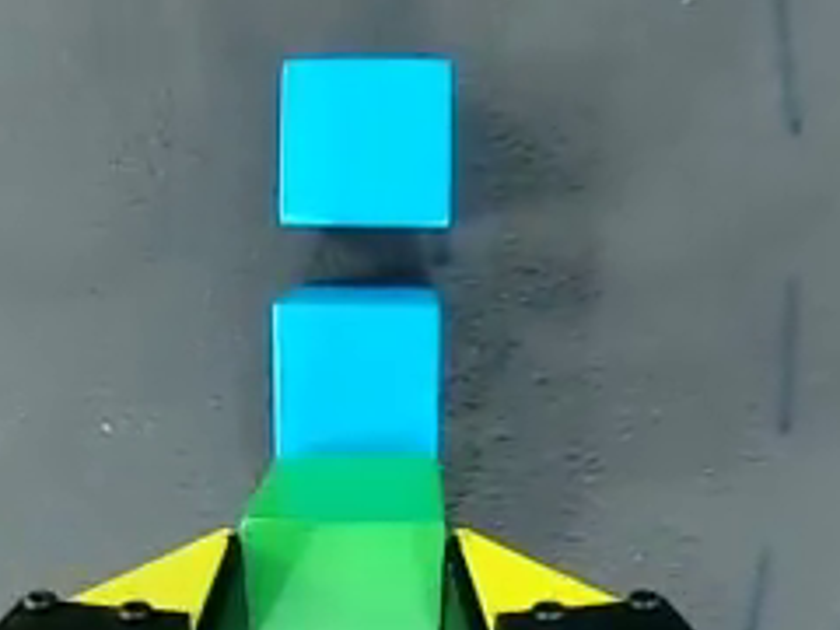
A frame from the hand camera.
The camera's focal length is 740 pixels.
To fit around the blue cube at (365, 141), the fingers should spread 2.9 cm.
